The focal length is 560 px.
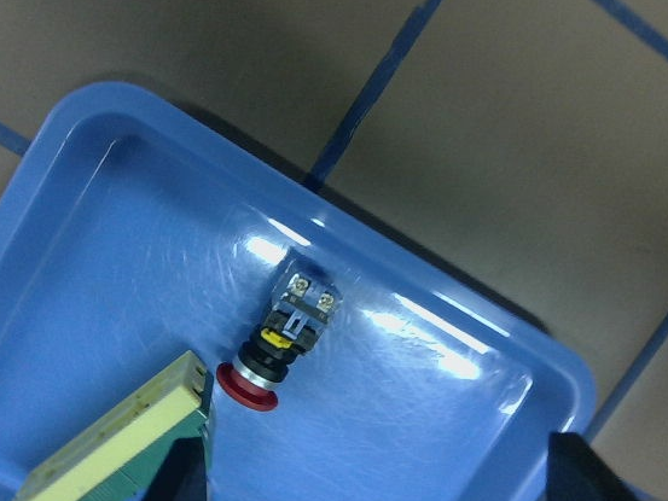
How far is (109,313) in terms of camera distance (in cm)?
30.7

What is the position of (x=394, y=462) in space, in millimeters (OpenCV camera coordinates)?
(37, 131, 347)

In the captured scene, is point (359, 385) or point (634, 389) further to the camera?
point (634, 389)

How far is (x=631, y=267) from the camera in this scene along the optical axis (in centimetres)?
34.5

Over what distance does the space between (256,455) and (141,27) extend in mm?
248

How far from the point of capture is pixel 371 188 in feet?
1.03

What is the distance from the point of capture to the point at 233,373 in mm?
298

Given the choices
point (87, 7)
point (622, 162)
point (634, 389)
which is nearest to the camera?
point (87, 7)

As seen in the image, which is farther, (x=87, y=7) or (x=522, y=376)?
(x=522, y=376)

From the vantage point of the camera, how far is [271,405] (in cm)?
30.0

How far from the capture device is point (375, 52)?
301mm

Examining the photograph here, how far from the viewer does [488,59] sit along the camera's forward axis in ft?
1.01

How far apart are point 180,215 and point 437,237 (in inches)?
5.73

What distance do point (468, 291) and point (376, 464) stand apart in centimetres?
12.7

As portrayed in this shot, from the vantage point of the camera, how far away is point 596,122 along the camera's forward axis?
32.5cm

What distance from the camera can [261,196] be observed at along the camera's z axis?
0.28 metres

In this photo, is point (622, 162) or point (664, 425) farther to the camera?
point (664, 425)

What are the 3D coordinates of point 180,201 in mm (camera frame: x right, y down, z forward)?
(-83, -27, 301)

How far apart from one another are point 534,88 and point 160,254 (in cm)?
22.8

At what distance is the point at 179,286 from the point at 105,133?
89 mm

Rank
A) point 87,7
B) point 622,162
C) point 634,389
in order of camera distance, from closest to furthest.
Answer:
point 87,7 → point 622,162 → point 634,389

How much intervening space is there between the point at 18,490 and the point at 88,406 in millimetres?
55

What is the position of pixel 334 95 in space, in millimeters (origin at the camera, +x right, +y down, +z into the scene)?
(0, -84, 302)
